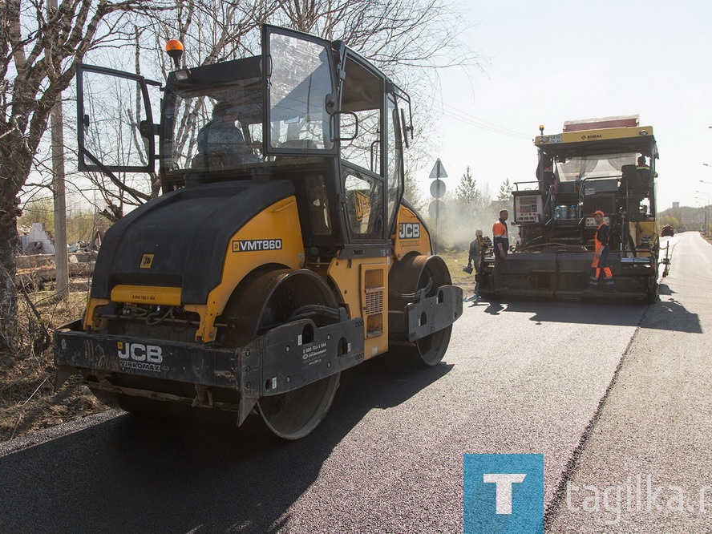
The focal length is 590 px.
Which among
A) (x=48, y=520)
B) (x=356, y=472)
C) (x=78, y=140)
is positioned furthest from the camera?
(x=78, y=140)

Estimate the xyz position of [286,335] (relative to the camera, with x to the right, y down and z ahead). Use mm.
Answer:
(-422, 417, 3591)

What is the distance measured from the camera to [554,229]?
12.1m

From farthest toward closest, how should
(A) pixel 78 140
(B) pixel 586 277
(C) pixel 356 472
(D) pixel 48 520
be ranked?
(B) pixel 586 277
(A) pixel 78 140
(C) pixel 356 472
(D) pixel 48 520

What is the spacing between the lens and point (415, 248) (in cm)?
612

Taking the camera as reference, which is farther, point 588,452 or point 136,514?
point 588,452

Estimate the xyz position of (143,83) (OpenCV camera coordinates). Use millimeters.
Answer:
(-1655, -1425, 4566)

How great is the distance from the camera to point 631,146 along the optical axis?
1193 centimetres

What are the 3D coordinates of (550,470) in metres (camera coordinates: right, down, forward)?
(1.13, 1.18, 3.46)

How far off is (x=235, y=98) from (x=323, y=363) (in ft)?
6.85

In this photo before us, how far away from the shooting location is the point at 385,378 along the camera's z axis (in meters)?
5.64

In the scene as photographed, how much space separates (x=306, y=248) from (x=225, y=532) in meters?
2.13

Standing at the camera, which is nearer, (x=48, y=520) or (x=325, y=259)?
(x=48, y=520)

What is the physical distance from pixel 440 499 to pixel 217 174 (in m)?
2.76

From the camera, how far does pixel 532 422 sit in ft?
14.0

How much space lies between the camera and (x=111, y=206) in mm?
6307

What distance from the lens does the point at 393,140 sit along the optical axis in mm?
5321

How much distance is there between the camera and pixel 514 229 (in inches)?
1381

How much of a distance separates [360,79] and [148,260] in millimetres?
2319

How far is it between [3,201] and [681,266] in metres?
22.4

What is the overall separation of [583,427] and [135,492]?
9.65 feet

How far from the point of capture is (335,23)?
8.90m

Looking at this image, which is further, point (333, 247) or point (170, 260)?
point (333, 247)
